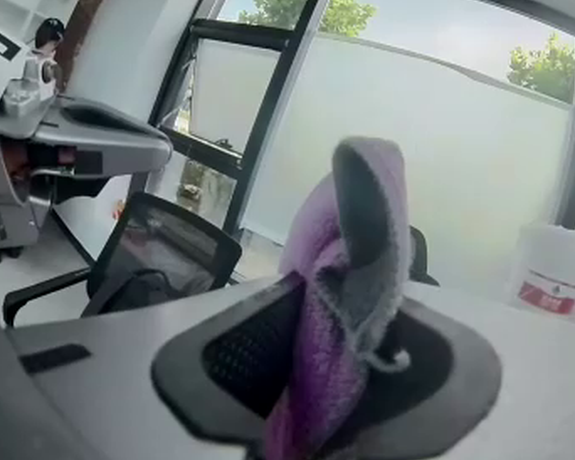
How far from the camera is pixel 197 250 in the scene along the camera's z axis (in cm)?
85.0

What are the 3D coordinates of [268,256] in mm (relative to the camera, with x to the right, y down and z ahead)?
(-118, 160, 1613)

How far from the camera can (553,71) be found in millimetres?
739

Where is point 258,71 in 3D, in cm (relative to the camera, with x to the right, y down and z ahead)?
(-22.2, -100.4, 142.9)

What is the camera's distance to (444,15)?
91.3 cm

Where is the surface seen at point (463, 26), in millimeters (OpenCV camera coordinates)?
(976, -1086, 888)

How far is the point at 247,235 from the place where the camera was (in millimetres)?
1645

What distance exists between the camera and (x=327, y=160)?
4.399 feet

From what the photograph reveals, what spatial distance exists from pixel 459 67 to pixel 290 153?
3.534ft

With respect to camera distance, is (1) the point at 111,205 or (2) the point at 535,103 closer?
(2) the point at 535,103

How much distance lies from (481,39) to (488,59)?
0.440 feet

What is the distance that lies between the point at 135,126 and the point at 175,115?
6.319ft

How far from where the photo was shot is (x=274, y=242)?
156.8cm

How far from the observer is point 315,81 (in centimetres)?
127.4

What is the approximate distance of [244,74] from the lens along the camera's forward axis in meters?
1.477

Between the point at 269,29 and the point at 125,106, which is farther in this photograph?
the point at 125,106

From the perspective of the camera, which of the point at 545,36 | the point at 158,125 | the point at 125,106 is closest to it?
the point at 545,36

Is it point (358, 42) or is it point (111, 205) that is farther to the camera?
point (111, 205)

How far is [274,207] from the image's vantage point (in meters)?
1.520

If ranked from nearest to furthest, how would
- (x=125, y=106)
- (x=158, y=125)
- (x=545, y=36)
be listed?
(x=545, y=36)
(x=125, y=106)
(x=158, y=125)

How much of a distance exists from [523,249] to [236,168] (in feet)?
4.725

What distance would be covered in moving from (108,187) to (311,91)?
1.588 m

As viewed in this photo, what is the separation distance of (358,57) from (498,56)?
2.669 feet
